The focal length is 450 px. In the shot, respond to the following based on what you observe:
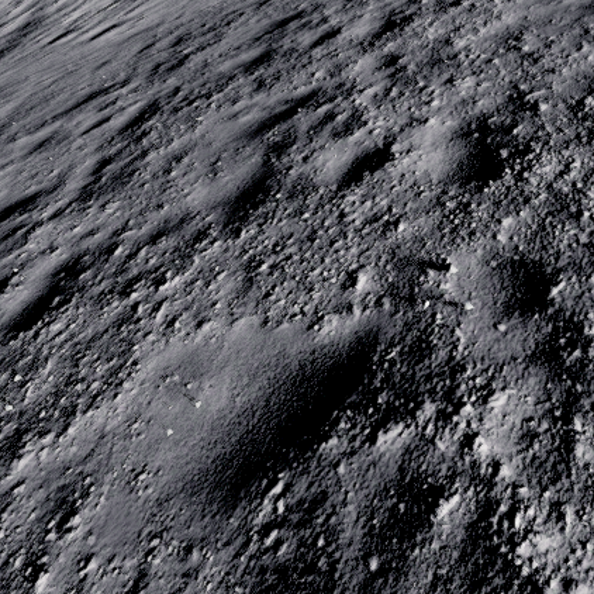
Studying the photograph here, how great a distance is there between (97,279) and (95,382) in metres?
1.31

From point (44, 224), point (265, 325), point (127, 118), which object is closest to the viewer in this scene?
point (265, 325)

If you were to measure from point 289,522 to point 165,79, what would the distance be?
8.43 meters

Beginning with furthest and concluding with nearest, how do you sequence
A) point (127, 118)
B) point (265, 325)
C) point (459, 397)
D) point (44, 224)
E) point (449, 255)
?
point (127, 118) → point (44, 224) → point (265, 325) → point (449, 255) → point (459, 397)

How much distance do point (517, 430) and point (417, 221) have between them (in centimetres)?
170

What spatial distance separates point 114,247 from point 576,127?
428 centimetres

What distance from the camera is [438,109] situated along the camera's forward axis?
4.22 meters

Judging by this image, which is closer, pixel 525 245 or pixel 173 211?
pixel 525 245

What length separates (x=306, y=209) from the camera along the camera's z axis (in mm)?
3858

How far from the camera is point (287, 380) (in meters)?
2.69

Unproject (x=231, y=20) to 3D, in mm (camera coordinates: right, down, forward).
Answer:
(-1432, -6192, 9986)

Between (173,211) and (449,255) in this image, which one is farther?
(173,211)

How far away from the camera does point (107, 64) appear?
10974 mm

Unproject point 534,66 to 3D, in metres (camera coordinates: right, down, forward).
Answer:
(2.32, -2.25, 4.14)

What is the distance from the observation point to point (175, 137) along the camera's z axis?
20.3 ft

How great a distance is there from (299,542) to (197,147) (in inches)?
190

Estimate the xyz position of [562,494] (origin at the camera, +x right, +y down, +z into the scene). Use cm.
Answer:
(108, 80, 177)

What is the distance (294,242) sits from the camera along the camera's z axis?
3.59 meters

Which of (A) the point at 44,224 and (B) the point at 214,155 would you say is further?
(A) the point at 44,224

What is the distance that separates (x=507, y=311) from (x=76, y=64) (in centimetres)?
1349

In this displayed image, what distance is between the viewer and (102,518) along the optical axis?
256cm

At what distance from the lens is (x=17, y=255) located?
5342mm

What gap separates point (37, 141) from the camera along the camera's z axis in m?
8.39
